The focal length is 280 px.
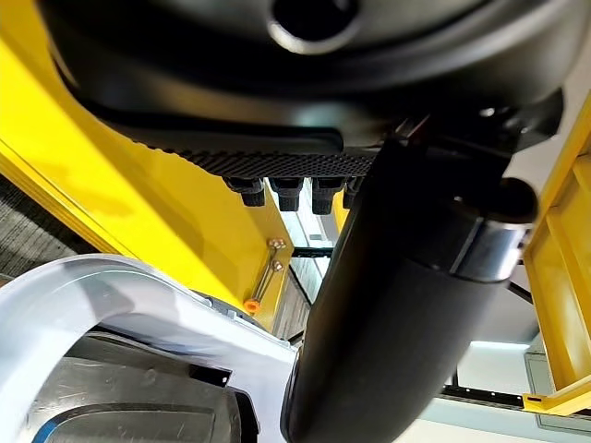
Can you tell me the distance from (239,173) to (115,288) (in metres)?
0.09

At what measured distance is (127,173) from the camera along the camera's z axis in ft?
1.35

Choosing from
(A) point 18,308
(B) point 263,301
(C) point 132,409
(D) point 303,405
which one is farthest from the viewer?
(B) point 263,301

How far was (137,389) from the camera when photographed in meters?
0.21

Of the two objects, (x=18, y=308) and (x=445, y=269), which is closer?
(x=445, y=269)

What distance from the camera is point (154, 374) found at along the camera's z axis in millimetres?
220

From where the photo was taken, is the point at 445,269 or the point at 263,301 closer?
the point at 445,269

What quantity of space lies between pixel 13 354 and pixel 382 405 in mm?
131

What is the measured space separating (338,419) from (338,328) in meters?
0.03

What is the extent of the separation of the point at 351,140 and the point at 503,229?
34 millimetres

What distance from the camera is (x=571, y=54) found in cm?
4.5

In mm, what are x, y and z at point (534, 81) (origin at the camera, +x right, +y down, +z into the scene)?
(39, -26, 48)

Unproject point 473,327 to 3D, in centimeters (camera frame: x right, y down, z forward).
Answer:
(3.7, 2.1, 6.3)

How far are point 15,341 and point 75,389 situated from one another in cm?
8.7

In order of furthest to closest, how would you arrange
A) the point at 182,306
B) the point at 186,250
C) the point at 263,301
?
the point at 263,301, the point at 186,250, the point at 182,306

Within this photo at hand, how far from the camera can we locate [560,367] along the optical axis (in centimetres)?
56.1

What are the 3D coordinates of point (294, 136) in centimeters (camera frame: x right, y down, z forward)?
(-0.3, -2.0, 6.0)

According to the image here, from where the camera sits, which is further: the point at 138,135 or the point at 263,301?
the point at 263,301

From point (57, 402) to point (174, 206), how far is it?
381mm

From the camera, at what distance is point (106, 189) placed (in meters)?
0.39

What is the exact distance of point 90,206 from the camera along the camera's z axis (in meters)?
0.37

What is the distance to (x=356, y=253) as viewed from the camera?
63mm

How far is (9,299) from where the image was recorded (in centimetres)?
10.5
